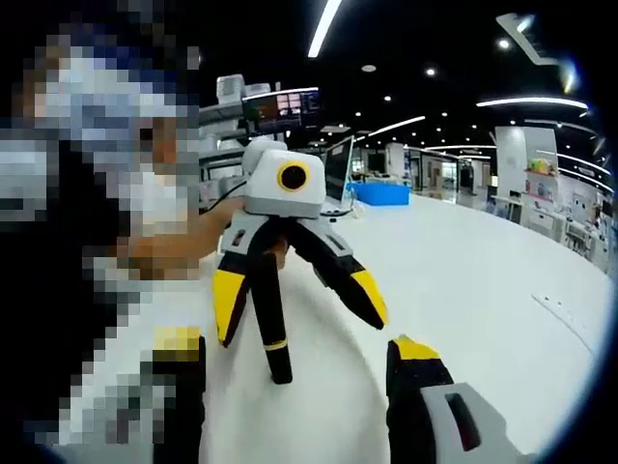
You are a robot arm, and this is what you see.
Q: Estimate the distance from the camera to point [401, 265]. Answer in mm.
A: 297 millimeters
Q: Say the depth of point [393, 348]. Answer in mm.
A: 91 millimeters
Q: What is the distance between the camera and point [363, 274]? Answer in mm.
A: 158 millimeters
Q: Give the depth of point [333, 355] relative to the camera. Answer in mm.
A: 152 millimeters
Q: depth of point [362, 151]
Answer in mm.
A: 5012 millimeters
Q: Check whether the distance from the camera to point [312, 388] exceeds 210 millimeters. Reply YES or NO.
A: NO
Q: Estimate the distance from the camera to point [404, 162]. Answer in mm.
A: 4768 millimeters
